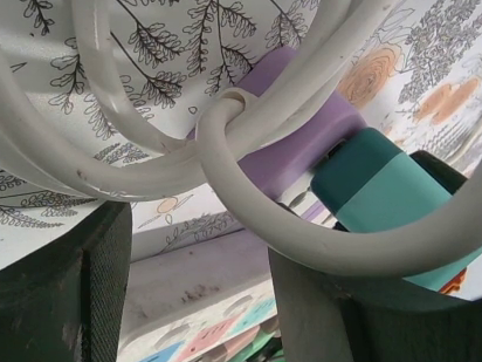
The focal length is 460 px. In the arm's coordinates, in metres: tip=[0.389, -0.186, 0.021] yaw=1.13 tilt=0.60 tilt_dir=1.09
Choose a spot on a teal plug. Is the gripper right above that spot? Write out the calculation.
Teal plug: pixel (385, 191)
Going straight down, the gripper lands at: (169, 173)
Offset right in the picture ≈ 0.040 m
Offset up in the picture ≈ 0.020 m (measured parallel to the ground, though from here the point appears below the landing spot)
Picture right, in the arm's axes = (cos(yaw), sin(yaw)) = (cos(1.13), sin(1.13)) = (0.427, 0.904)
Picture up, in the arm's axes = (-sin(yaw), cos(yaw)) = (-0.904, 0.427)
Move = offset right × picture right + offset up × picture up = 0.040 × (0.427, 0.904) + 0.020 × (-0.904, 0.427) = (-0.001, 0.045) m
New position = tip + move = (0.389, -0.186) + (-0.001, 0.045) = (0.388, -0.141) m
Distance to move = √((-0.001)² + 0.045²) = 0.045 m
Lined up (within 0.02 m)? 0.045 ≥ 0.02, so no
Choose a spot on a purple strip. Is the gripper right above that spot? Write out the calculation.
Purple strip: pixel (294, 138)
Going straight down, the gripper lands at: (169, 173)
Offset right in the picture ≈ 0.027 m
Offset up in the picture ≈ 0.028 m
Picture right, in the arm's axes = (cos(yaw), sin(yaw)) = (cos(1.13), sin(1.13)) = (0.427, 0.904)
Picture up, in the arm's axes = (-sin(yaw), cos(yaw)) = (-0.904, 0.427)
Move = offset right × picture right + offset up × picture up = 0.027 × (0.427, 0.904) + 0.028 × (-0.904, 0.427) = (-0.014, 0.036) m
New position = tip + move = (0.389, -0.186) + (-0.014, 0.036) = (0.375, -0.150) m
Distance to move = √((-0.014)² + 0.036²) = 0.039 m
Lined up (within 0.02 m)? 0.039 ≥ 0.02, so no
